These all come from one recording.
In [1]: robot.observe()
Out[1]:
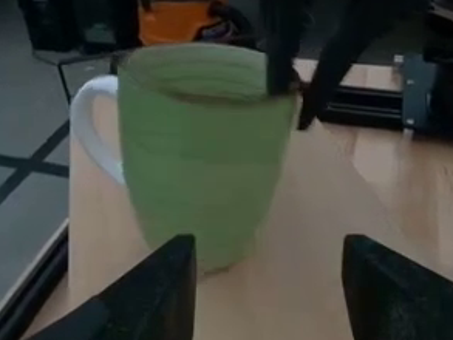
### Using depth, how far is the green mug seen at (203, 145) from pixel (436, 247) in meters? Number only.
0.348

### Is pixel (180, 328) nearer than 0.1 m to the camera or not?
Yes

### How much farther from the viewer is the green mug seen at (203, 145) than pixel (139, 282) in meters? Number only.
0.128

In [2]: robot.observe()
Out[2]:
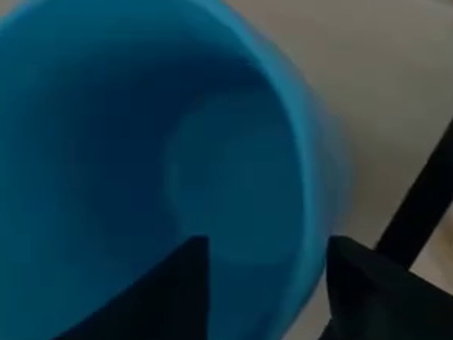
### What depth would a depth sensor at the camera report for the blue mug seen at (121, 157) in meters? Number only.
0.161

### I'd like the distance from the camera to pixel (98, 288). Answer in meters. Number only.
0.142

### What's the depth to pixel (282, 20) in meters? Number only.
0.171

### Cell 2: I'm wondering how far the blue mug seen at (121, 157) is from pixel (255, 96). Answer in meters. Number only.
0.049

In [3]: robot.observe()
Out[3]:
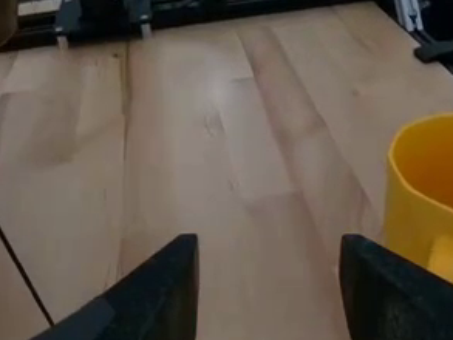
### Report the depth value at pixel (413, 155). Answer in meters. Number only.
0.279

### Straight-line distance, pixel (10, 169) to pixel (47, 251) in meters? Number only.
0.119

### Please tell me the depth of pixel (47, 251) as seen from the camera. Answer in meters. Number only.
0.355

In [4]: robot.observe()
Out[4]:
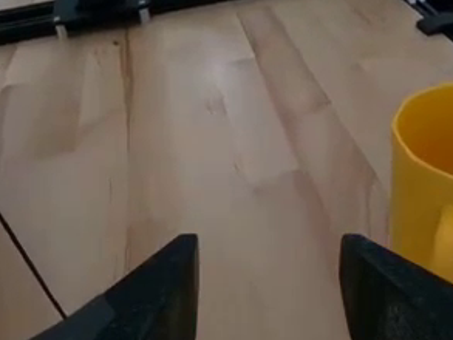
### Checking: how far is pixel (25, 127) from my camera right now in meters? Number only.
0.479

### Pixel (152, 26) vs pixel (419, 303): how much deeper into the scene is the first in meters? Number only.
0.548

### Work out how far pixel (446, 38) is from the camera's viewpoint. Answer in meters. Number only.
0.510

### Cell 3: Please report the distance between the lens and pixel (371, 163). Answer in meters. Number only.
0.405

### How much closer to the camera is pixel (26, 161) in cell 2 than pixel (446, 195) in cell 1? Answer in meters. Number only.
0.402

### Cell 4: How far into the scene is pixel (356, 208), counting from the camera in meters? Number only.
0.344

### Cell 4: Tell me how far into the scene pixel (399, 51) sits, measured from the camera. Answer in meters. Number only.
0.500

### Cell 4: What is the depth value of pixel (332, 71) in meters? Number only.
0.487

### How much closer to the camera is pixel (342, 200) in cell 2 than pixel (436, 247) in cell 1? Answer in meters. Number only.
0.310

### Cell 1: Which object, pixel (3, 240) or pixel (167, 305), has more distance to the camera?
pixel (3, 240)

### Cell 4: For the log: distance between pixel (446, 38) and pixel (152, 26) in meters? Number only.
0.338

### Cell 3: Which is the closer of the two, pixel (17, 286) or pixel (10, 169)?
pixel (17, 286)

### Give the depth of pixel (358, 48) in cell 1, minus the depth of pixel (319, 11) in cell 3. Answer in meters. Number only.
-0.430

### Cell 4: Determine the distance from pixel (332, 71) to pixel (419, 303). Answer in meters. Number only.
0.436

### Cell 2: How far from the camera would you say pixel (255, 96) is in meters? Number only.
0.169

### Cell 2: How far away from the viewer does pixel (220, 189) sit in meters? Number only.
0.174

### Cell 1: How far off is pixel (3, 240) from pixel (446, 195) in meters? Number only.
1.514

